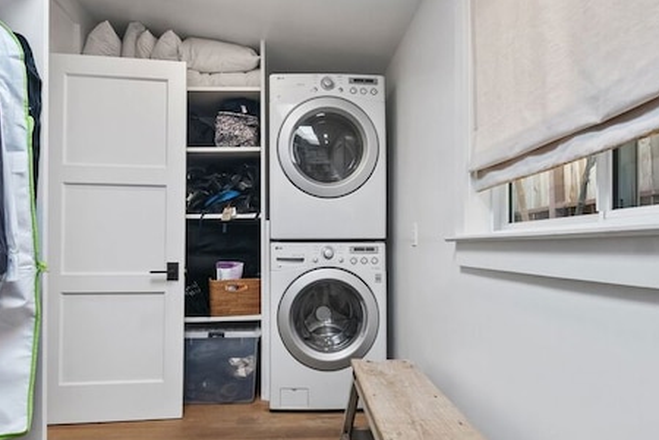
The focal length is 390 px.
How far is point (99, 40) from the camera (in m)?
2.338
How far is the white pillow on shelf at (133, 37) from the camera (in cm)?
240.0
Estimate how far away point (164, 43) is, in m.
2.420
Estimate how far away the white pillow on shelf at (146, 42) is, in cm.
239.5
